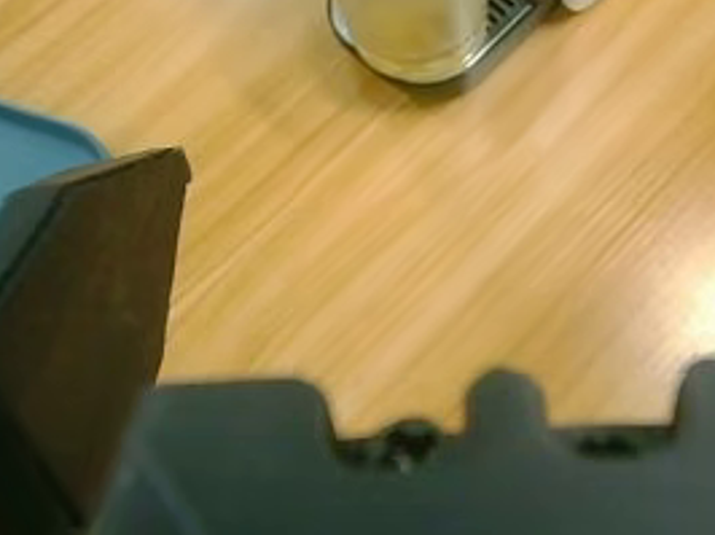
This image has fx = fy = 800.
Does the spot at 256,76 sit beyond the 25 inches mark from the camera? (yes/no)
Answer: No
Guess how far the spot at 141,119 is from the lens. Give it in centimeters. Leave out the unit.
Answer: 40.3
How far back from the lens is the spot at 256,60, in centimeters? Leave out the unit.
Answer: 40.5
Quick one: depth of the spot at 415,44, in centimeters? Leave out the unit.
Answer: 33.5
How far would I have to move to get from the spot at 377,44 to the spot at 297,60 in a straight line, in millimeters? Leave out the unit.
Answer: 72
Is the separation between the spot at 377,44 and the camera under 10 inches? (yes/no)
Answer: No
